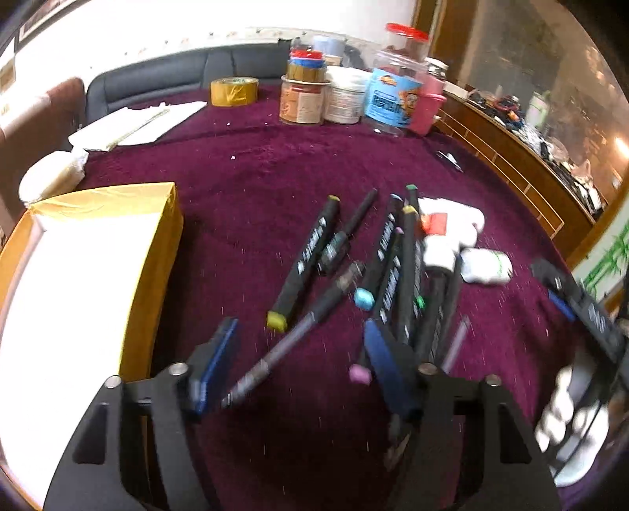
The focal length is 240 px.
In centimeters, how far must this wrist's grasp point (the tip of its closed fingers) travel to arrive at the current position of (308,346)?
3.2

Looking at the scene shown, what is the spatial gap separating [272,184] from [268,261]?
0.343 feet

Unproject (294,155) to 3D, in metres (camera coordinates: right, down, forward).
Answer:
(-0.010, -0.137, 0.300)

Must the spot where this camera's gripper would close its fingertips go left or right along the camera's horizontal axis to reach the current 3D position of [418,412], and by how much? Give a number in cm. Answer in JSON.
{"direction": "right", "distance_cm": 3.6}

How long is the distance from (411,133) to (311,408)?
50.9cm

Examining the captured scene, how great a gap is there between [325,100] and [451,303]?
0.359 meters

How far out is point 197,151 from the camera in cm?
28.8

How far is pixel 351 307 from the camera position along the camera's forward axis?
6.88 inches

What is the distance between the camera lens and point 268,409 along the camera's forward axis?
0.124 meters

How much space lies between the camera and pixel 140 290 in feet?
0.387

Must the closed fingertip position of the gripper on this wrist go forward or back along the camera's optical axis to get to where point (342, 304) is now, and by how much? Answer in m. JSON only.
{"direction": "forward", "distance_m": 0.045}

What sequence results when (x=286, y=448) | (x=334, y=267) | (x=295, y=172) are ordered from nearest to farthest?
(x=286, y=448) < (x=334, y=267) < (x=295, y=172)

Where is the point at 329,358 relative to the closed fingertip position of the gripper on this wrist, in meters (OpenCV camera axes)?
(0.018, 0.030, 0.019)

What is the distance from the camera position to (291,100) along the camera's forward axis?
33.2 centimetres

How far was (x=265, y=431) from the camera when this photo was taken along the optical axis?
11.6 centimetres

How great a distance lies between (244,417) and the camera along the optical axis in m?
0.119

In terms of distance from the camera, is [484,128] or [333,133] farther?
[484,128]

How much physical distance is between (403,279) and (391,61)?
1.263 ft

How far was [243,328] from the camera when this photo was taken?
0.155 metres

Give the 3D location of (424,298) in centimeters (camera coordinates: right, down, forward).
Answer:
(9.7, 3.1, 17.4)

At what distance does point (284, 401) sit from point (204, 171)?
253 mm

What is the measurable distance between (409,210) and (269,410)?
0.200m

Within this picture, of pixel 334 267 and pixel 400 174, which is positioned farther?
pixel 400 174

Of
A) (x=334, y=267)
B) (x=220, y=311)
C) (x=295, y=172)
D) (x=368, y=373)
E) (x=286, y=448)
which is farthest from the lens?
(x=295, y=172)

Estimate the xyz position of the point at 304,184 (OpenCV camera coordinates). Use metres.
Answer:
(0.003, -0.084, 0.262)

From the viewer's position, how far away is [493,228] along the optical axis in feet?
0.904
